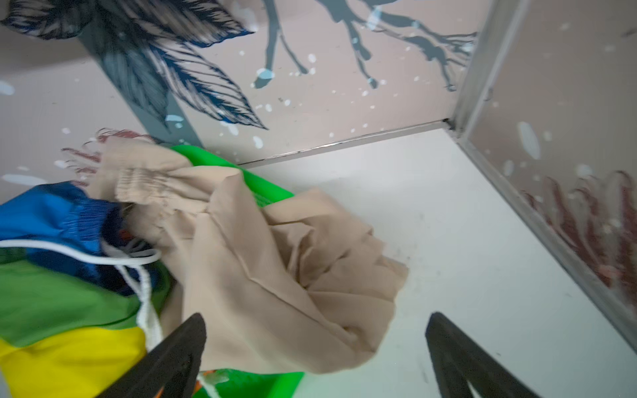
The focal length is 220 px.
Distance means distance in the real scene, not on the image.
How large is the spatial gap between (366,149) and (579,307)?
14.09 inches

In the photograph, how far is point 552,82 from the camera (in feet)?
1.068

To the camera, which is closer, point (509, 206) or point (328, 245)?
point (328, 245)

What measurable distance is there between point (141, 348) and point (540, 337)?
15.68 inches

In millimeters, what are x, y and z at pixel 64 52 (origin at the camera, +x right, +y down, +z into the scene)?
(-379, -202, 335)

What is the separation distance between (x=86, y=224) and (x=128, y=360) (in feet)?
0.353

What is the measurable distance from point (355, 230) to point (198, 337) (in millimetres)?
179

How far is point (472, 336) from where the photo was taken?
25.5cm

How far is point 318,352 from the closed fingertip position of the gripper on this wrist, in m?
0.087

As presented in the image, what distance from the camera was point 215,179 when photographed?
0.258 m

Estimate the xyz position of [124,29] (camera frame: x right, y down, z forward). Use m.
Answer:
(-0.285, -0.231, 0.329)

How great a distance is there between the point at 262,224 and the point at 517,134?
46.3 cm

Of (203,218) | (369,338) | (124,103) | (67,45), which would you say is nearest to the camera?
(369,338)

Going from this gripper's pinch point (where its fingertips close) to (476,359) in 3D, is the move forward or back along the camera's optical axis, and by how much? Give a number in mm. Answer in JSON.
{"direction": "back", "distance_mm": 26}

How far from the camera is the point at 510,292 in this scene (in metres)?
0.278

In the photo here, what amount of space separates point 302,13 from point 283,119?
6.79 inches

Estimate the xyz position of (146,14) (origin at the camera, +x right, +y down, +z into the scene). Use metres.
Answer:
(-0.248, -0.245, 0.323)

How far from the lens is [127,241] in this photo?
0.741ft

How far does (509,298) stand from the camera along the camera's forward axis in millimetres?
274

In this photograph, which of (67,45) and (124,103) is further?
(124,103)

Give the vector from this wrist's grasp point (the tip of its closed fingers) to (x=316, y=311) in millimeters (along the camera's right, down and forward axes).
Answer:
(0, 34, 79)

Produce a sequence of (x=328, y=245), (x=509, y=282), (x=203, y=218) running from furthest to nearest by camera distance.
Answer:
(x=509, y=282), (x=328, y=245), (x=203, y=218)

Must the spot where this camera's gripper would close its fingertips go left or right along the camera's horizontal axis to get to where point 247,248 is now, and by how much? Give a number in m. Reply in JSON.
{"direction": "left", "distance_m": 0.061}

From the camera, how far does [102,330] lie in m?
0.166

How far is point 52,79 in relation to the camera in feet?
1.166

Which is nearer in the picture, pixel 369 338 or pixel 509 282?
pixel 369 338

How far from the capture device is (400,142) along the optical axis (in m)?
0.466
